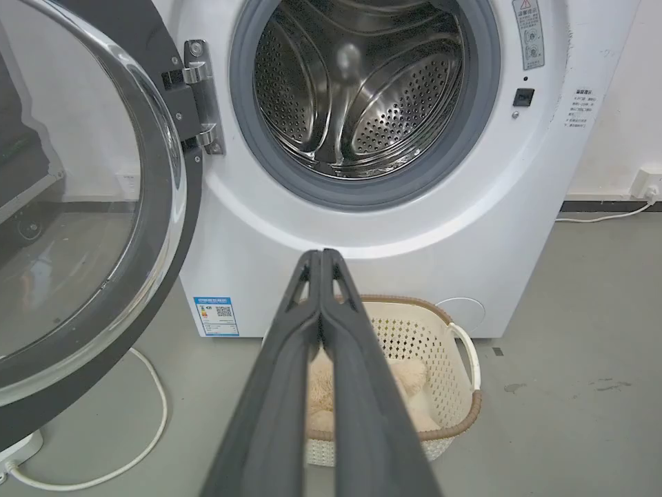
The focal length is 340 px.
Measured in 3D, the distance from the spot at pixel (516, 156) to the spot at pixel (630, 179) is 0.92 m.
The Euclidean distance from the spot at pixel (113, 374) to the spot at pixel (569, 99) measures 0.87 m.
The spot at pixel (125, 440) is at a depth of 0.55 m.
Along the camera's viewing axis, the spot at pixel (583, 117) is 0.41 m out.
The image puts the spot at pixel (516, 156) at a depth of 0.47 m.
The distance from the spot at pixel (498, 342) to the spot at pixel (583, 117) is 0.47 m.
